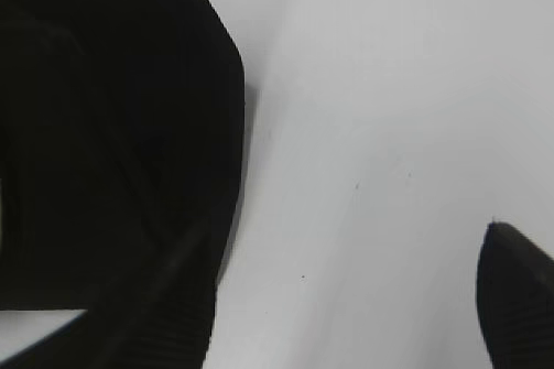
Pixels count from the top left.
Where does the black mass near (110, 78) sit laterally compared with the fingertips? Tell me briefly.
For the black mass near (110, 78): 8.0 cm to the left.
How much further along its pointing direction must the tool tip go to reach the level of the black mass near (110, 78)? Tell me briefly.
Around 8.3 cm forward.
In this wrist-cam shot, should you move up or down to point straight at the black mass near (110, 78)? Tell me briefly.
Up, in its own frame.
